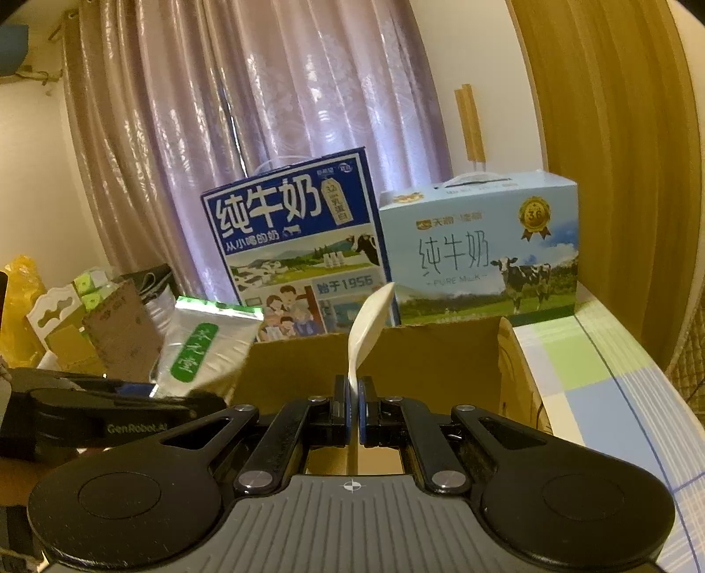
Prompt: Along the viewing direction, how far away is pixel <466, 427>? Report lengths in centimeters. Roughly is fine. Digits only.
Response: 8

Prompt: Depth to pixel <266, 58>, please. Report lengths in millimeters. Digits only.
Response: 1049

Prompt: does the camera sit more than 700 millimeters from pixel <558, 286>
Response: no

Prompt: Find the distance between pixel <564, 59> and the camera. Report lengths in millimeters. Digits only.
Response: 354

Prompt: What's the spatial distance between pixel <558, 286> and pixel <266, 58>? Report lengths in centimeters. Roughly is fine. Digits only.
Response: 135

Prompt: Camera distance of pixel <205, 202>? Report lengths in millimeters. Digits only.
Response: 399

